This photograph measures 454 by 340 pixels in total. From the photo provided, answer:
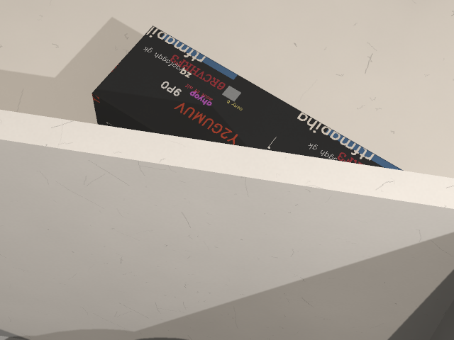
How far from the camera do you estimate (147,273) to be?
318 millimetres

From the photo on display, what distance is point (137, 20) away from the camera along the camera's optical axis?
1.590 feet

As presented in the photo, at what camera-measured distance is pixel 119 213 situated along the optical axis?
282 millimetres

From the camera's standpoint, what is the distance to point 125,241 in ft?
0.98

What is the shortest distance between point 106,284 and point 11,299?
0.162 feet

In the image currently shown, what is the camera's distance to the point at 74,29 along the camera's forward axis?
18.95 inches

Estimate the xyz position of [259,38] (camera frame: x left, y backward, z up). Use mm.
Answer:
(-16, -481, 64)

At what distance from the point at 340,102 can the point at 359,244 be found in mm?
198

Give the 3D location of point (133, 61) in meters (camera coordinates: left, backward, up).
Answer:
(0.041, -0.430, 0.047)

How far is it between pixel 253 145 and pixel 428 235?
15.7cm

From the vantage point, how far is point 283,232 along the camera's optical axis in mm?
275

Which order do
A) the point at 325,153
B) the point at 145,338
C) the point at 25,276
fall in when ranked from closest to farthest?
the point at 25,276
the point at 145,338
the point at 325,153

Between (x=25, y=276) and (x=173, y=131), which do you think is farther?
(x=173, y=131)

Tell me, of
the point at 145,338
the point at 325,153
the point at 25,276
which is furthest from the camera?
the point at 325,153

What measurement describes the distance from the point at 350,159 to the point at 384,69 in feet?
0.27

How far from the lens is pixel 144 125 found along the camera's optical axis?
0.42 m

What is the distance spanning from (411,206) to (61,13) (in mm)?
282

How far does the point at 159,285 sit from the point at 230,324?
1.42 inches

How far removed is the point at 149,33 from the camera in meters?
0.44

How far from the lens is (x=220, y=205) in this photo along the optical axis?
10.52 inches

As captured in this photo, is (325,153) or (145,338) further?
(325,153)

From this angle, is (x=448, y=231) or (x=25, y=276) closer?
(x=448, y=231)

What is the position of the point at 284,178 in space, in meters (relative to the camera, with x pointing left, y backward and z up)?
(-0.015, -0.251, -0.002)
